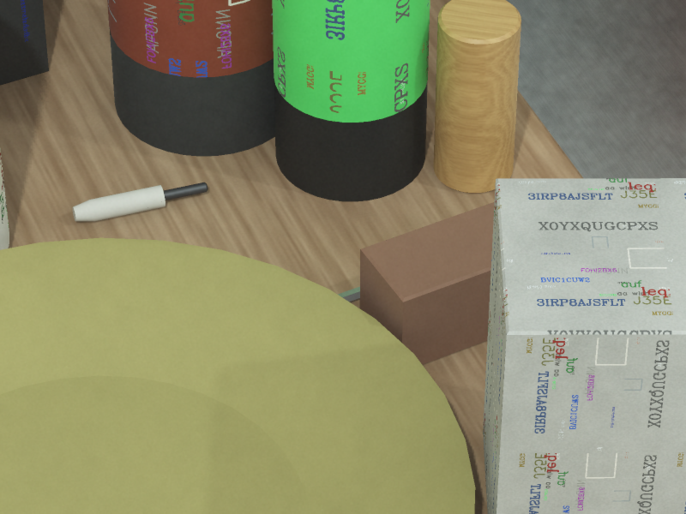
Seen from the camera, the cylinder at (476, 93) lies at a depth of 1.040 meters.
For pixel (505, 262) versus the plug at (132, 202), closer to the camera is pixel (505, 262).
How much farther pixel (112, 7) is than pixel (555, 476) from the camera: 0.187 meters.
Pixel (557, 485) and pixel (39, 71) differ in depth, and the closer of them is pixel (557, 485).
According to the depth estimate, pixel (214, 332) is 0.998 meters from the camera.
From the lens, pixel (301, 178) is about 1.072 meters away.
